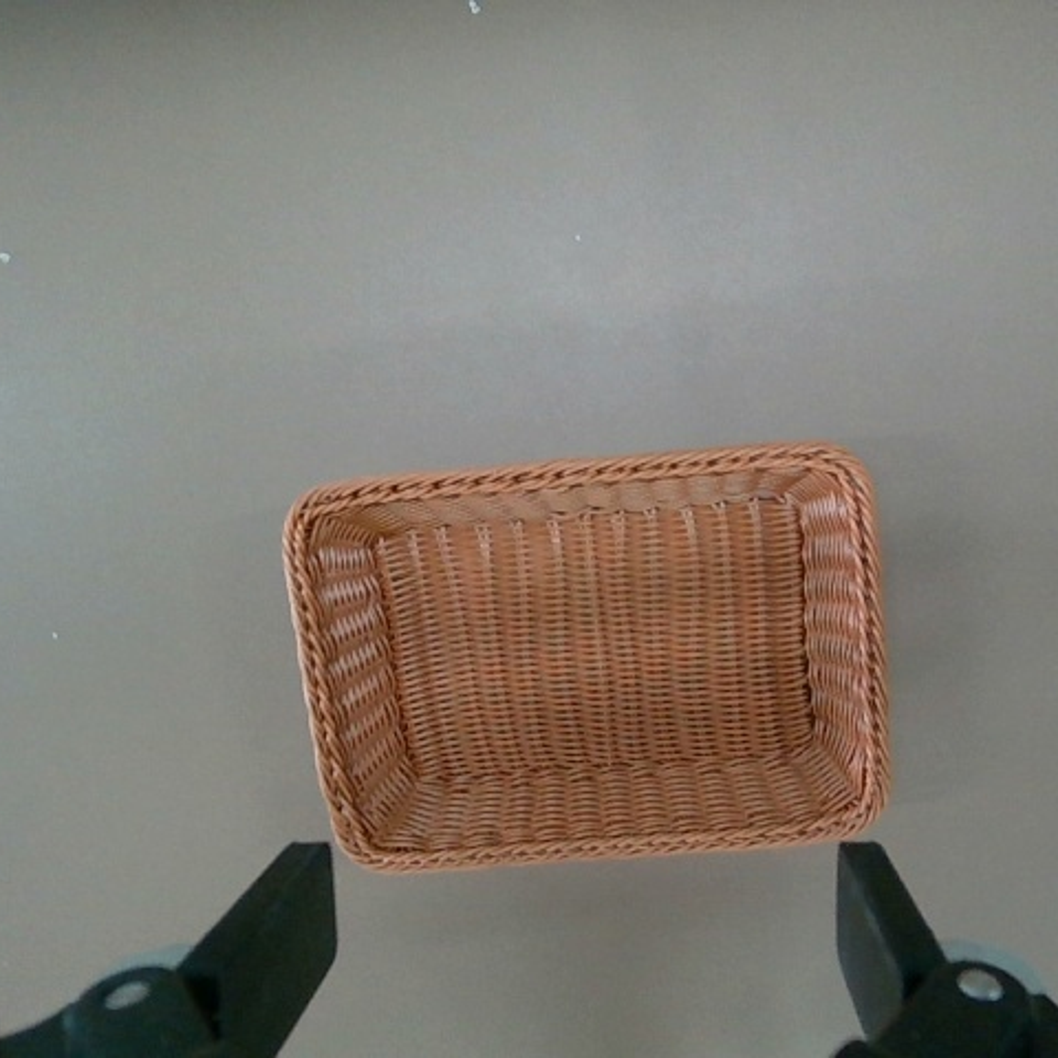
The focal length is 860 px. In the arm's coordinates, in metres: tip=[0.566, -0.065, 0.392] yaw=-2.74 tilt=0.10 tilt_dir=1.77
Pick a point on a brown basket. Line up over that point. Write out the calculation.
Brown basket: pixel (569, 660)
Where the gripper would land: (637, 525)
Gap right in the image: about -0.046 m
Gap up in the image: about -0.089 m
Image right, in the arm's axes = (cos(yaw), sin(yaw)) = (cos(-2.74), sin(-2.74)) = (-0.920, -0.391)
Image up, in the arm's axes = (-sin(yaw), cos(yaw)) = (0.391, -0.920)
Move = gap right * image right + gap up * image up = -0.046 * (-0.920, -0.391) + (-0.089) * (0.391, -0.920) = (0.008, 0.100) m
Goal = tip + move = (0.566, -0.065) + (0.008, 0.100) = (0.574, 0.035) m
Distance to move = sqrt(0.008^2 + 0.100^2) = 0.100 m
Lined up before the move (within 0.02 m)? 0.100 >= 0.02, so no
